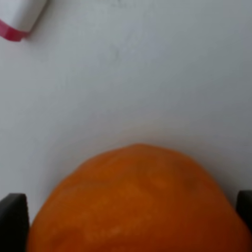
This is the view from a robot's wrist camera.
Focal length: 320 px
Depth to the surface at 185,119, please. 12.8 cm
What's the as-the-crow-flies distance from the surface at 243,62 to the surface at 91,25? 5.9 cm
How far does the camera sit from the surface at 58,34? 12.4 cm
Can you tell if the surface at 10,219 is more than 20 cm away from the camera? No
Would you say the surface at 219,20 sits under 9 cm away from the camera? No
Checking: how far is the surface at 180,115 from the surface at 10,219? 7.3 cm
